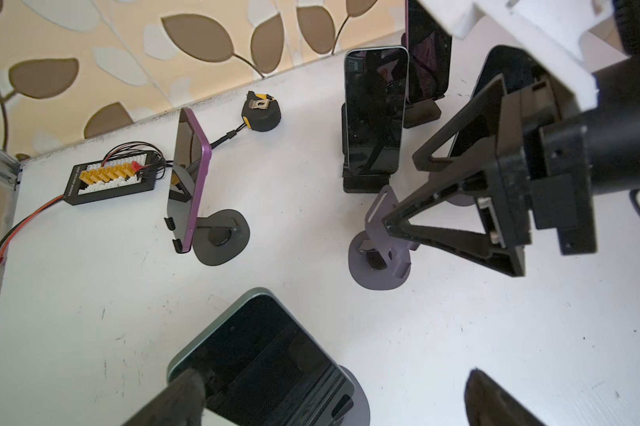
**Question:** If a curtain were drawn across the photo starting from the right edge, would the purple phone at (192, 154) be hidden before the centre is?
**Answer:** no

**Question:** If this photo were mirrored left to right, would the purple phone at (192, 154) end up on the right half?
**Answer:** yes

